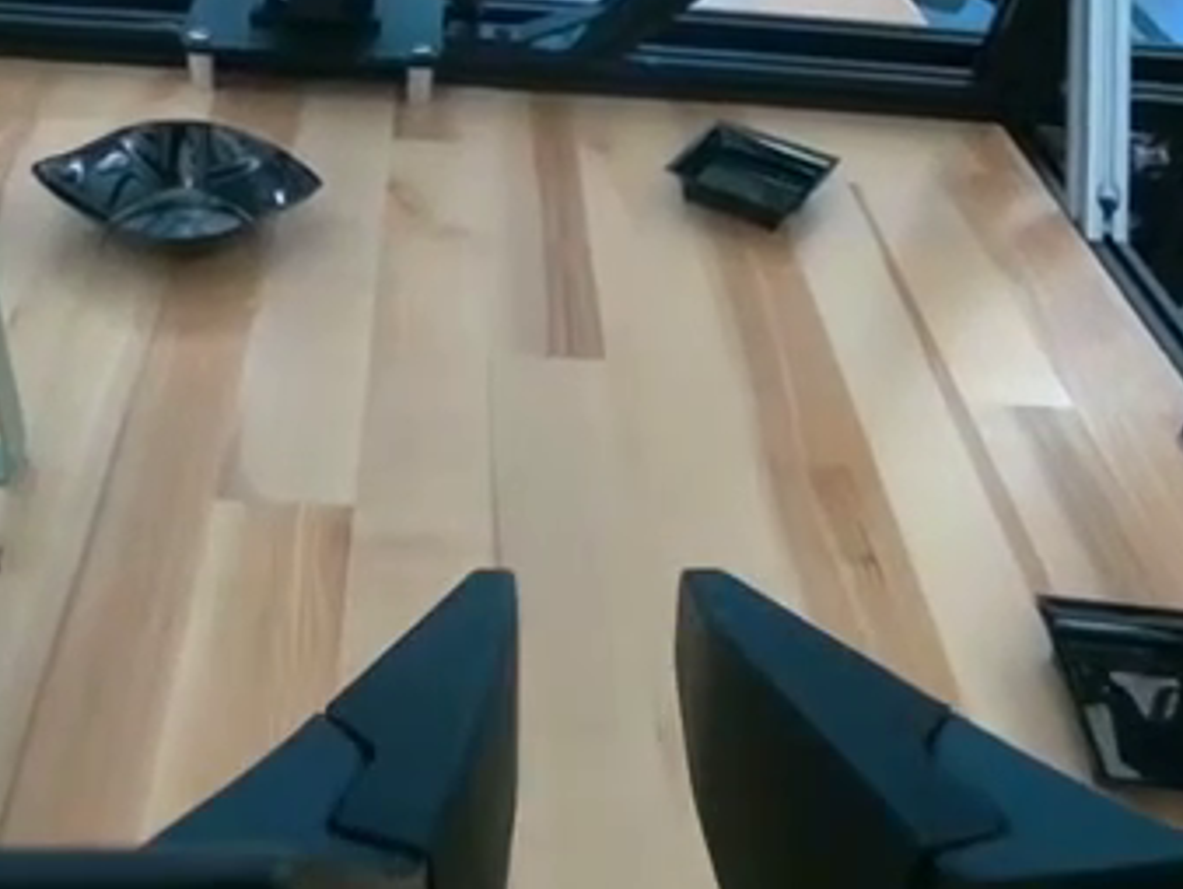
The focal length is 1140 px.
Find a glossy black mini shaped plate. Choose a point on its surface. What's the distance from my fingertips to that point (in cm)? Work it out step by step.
Where the fingertips would meet: at (606, 630), depth ≈ 11.0 cm
Glossy black mini shaped plate: at (180, 180), depth ≈ 45.7 cm
Forward = object depth - fingertip depth = 45.7 - 11.0 = 34.7 cm
Right of the fingertips ≈ -14.0 cm
Down from the fingertips ≈ -12.1 cm
Distance = √(forward² + right² + down²) = √(34.7² + (-14.0)² + (-12.1)²) = 39.3 cm
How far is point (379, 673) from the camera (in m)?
0.082
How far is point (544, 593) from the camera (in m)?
0.339
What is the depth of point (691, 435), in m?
0.397
